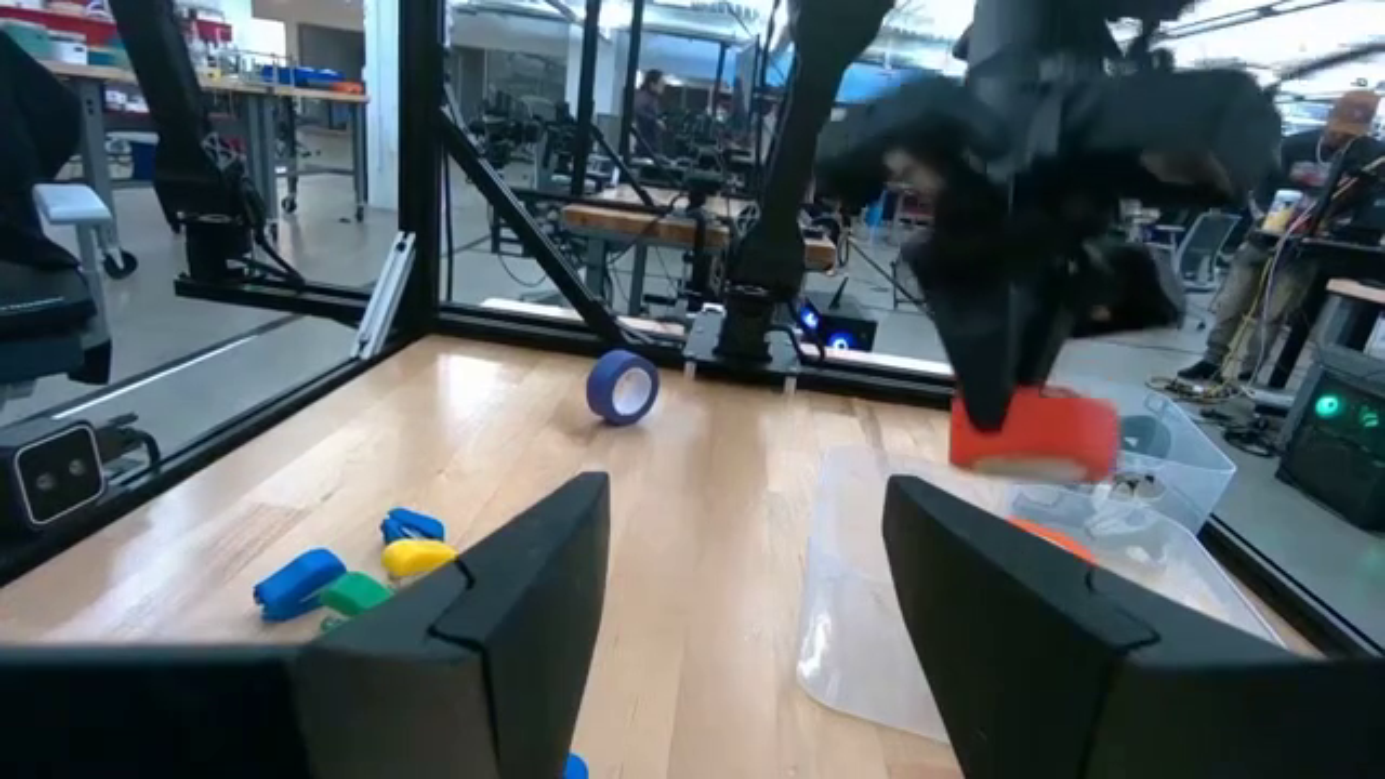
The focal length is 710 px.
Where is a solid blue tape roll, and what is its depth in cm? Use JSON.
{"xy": [622, 381], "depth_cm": 60.6}
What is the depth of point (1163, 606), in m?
0.064
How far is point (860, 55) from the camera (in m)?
0.573
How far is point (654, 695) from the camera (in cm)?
32.4
